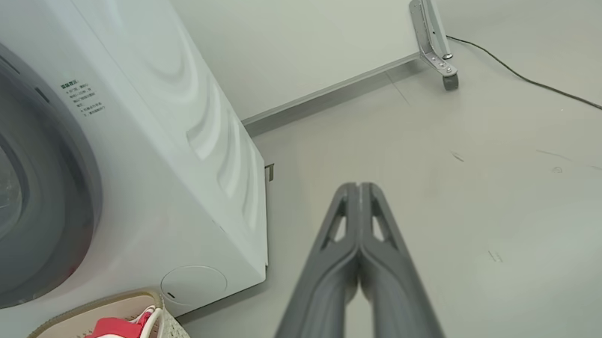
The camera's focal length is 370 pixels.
[request] Which sits in front relative to the camera, point 101,59 or point 187,261?
[reply] Going with point 101,59.
[request] Give me the range from the camera to point 204,297. Measure in centimetres.
[reply] 66.3 centimetres, roughly.
[request] Farther one, point 189,23 or point 49,336?
[reply] Point 189,23 is further away.
[request] What's the distance to point 35,201 from the camera position (centimetres)?
[reply] About 50.5 centimetres.
[request] Based on this photo, what's the distance between point 35,201 and point 187,261 (centimetres)?
[reply] 22.0 centimetres or so.
[request] Report the point-to-point distance between point 189,23 and point 49,336. Measure in centimetres.
[reply] It comes to 75.4 centimetres.
[request] How far back from the lens is point 136,163 (centimetres)?
[reply] I'd say 51.6 centimetres.
